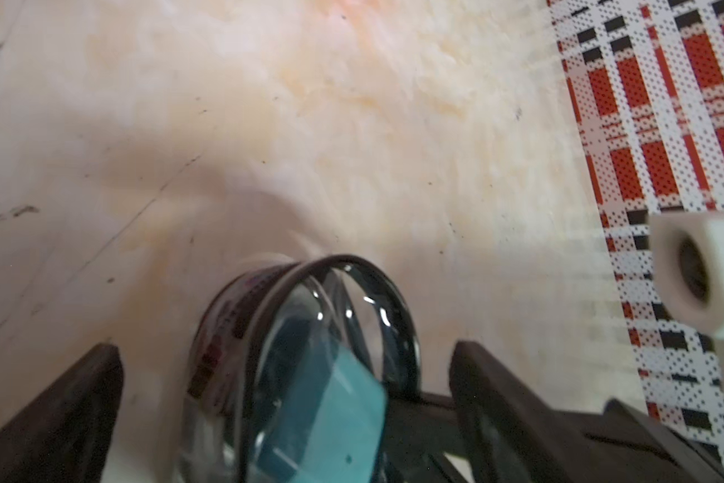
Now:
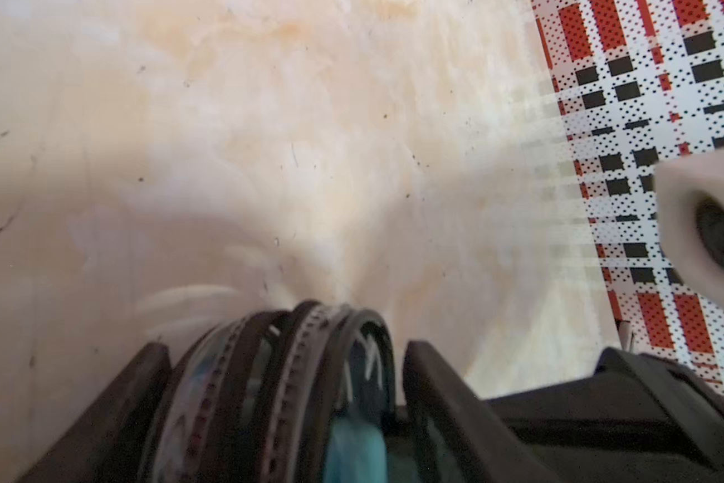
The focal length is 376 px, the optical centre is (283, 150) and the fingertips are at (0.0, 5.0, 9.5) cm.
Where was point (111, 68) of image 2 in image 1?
[260, 92]
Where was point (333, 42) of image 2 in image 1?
[396, 118]
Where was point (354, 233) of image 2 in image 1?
[393, 260]
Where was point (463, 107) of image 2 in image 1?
[501, 202]
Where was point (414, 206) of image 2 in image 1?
[446, 264]
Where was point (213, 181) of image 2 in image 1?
[303, 179]
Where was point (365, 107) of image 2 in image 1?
[414, 171]
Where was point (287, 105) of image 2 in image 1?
[358, 149]
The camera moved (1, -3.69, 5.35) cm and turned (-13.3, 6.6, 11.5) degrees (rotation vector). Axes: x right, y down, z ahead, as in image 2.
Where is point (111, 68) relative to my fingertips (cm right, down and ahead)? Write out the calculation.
Match in image 1: (260, 92)
Lens distortion: small
With the camera's turn undone = (260, 92) rotated by (13.3, -6.6, -11.5) degrees = (192, 7)
Shift in x = 192 − 111 = 81 px
Pixels from centre = 192 − 283 = -91 px
Depth = (focal length × move right − pixels from centre × move ahead) ÷ shift = (376 × 1 − (-91) × 5.35) ÷ 81 = (376 − (-486.85)) ÷ 81 = 862.85 ÷ 81 = 10.7 cm
Right of the camera = (x − centre x) × depth ÷ focal length = (111 − 283) × 10.7 ÷ 376 = -4.9 cm
Down from the camera = (y − centre y) × depth ÷ focal length = (68 − 150) × 10.7 ÷ 376 = -2.3 cm
From the fingertips = (right, down, depth) − fingertips = (-4.9, -2.3, 10.7) − (0.0, 5.0, 9.5) = (-4.9, -7.3, 1.2) cm
Between the fingers? no
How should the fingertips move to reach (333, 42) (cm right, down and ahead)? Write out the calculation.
Match in image 1: (396, 118)
Lens distortion: small, but non-square pixels can throw off triangulation
Estimated depth ≈ 17.7 cm
Right of the camera ≈ 2.4 cm
Down from the camera ≈ -4.8 cm
From the fingertips = (right, down, depth) − fingertips = (2.4, -4.8, 17.7) − (0.0, 5.0, 9.5) = (2.4, -9.8, 8.2) cm
Between the fingers? no
